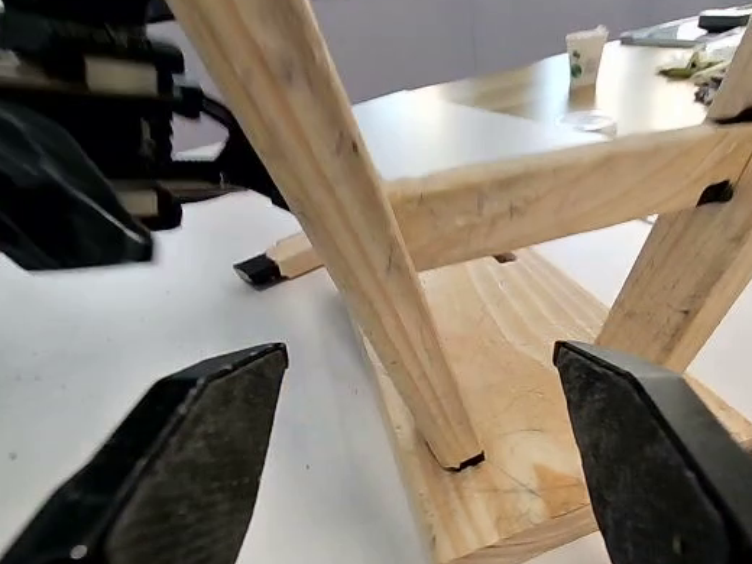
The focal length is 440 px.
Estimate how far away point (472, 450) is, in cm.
16.1
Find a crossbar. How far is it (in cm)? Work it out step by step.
Location: (564, 190)
Opposite edges: (573, 147), (590, 230)
Apparent size = sqrt((590 - 573)^2 + (230 - 147)^2) = 85 px
True size ≈ 2.1 cm
Distance from the camera = focal length * true size / apparent size = 440 * 2.1 / 85 = 10.9 cm
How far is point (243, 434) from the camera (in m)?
0.081
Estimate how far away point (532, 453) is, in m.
0.171
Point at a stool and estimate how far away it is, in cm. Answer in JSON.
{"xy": [519, 310], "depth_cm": 25.0}
